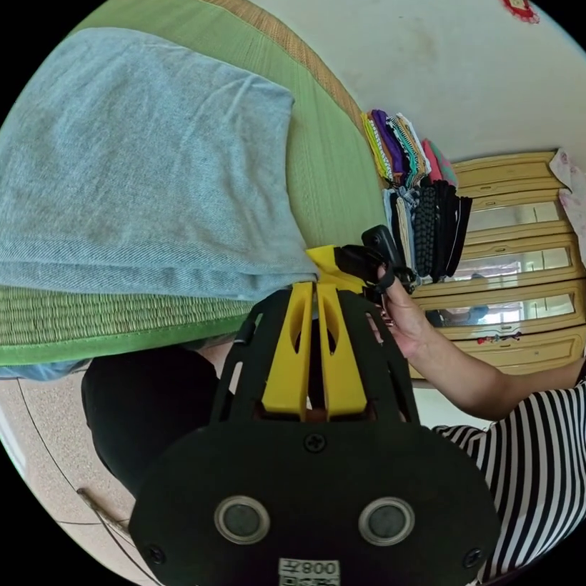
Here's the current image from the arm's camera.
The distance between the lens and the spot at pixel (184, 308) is 17 centimeters.
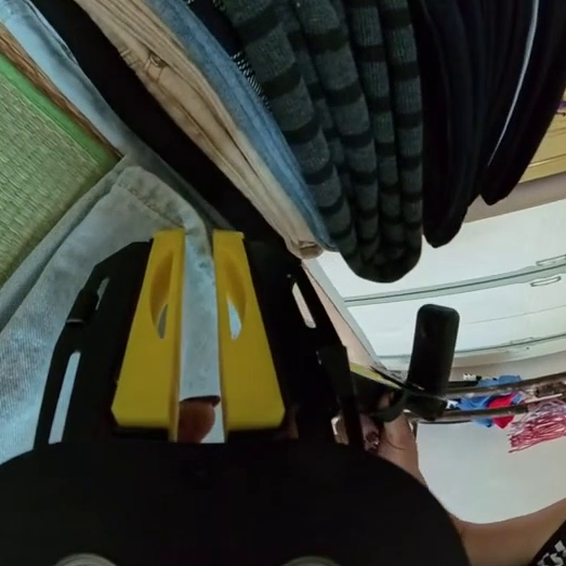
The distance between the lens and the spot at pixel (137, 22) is 10 centimeters.
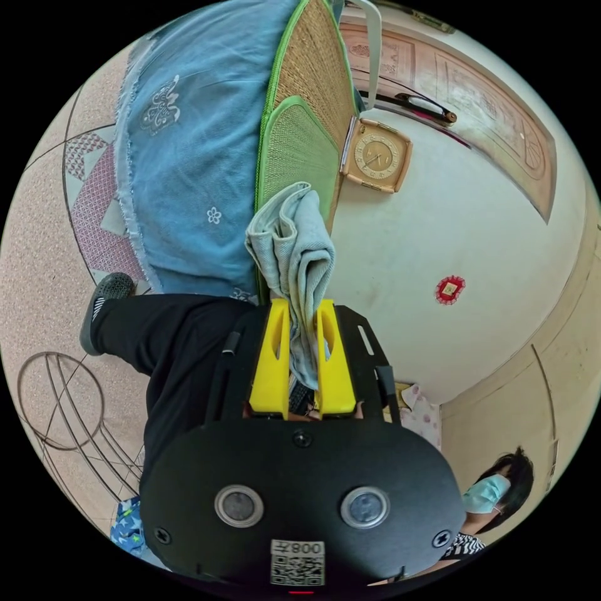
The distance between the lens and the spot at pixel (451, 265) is 107 centimeters.
